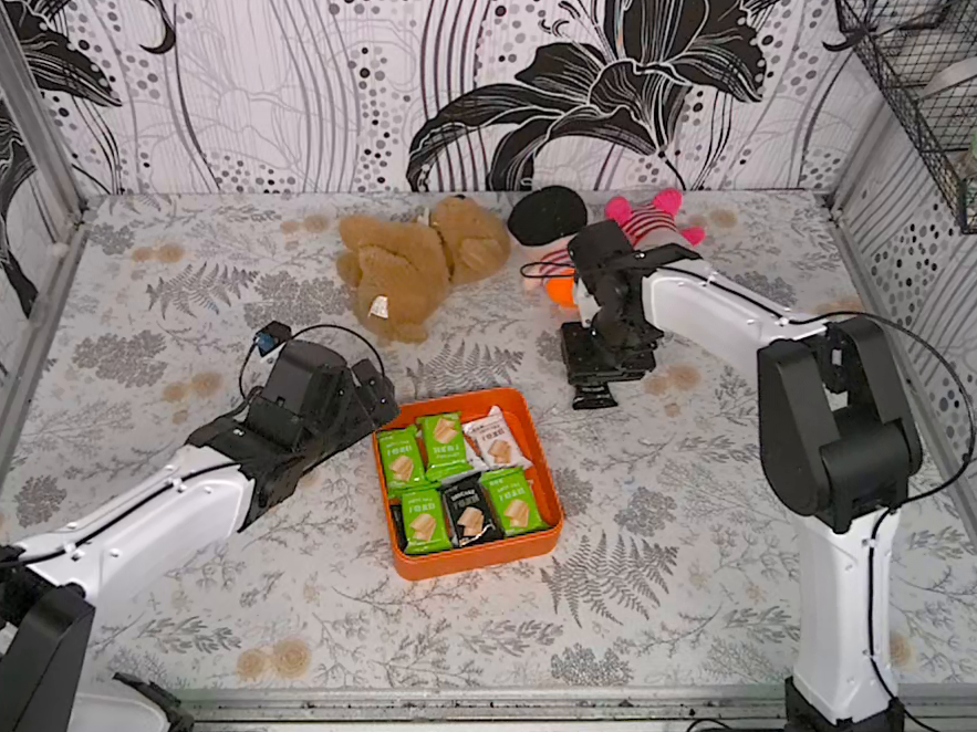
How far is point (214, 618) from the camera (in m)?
0.853
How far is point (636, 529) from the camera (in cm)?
90.8
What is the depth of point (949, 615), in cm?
84.5
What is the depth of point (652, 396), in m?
1.022
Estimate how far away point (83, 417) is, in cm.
100.5
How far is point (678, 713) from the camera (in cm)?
80.6
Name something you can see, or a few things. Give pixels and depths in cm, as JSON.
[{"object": "brown teddy bear plush", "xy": [403, 274], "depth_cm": 101.3}]
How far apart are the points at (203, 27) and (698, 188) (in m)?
0.772
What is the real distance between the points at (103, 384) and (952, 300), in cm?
109.3
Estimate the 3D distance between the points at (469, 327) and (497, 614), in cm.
37.1
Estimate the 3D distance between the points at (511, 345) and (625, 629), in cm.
36.9
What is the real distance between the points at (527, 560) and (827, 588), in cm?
34.3
